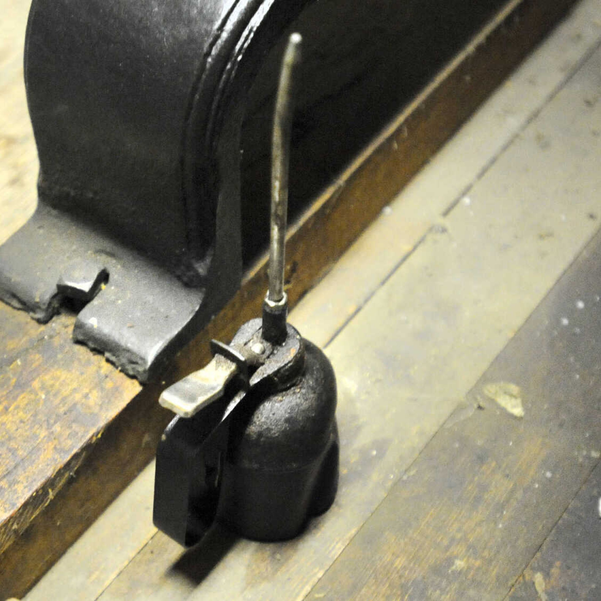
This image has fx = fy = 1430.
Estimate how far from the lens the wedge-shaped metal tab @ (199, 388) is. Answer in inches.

25.9 in

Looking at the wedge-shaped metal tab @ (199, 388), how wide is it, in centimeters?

1.6 cm

